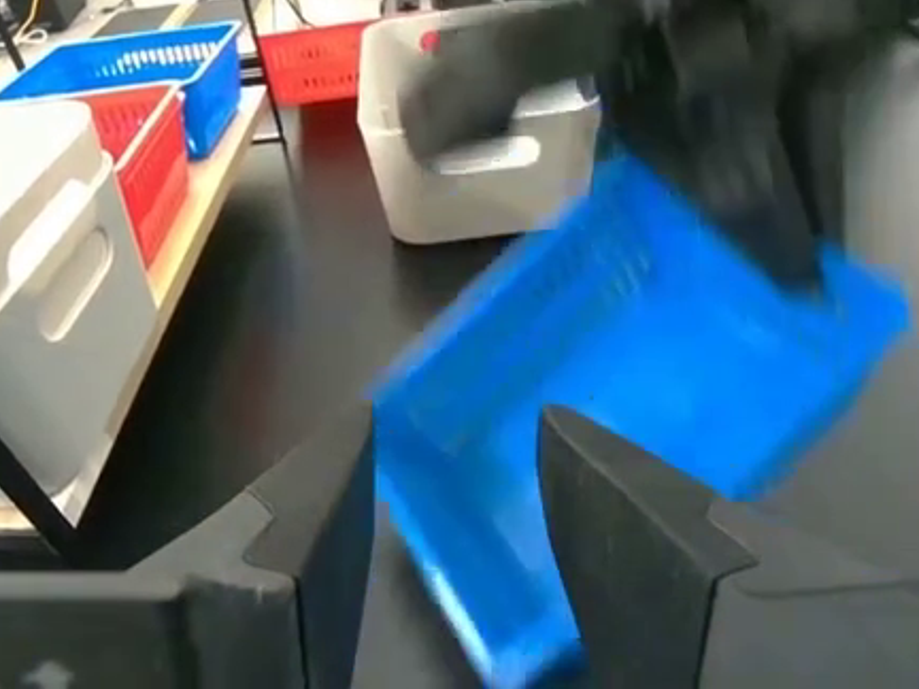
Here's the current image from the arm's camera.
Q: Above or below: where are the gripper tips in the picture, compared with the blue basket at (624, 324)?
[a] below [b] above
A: [a] below
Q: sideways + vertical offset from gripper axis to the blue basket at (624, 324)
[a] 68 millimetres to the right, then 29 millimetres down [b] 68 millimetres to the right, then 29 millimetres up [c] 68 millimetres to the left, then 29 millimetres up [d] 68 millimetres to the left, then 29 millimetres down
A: [a] 68 millimetres to the right, then 29 millimetres down
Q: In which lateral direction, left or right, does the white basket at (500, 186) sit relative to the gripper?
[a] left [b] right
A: [b] right
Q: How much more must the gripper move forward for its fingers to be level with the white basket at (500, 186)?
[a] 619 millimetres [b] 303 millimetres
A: [b] 303 millimetres
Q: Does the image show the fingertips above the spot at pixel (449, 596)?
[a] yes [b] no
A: [a] yes
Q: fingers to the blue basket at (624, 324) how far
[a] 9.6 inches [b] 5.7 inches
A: [b] 5.7 inches
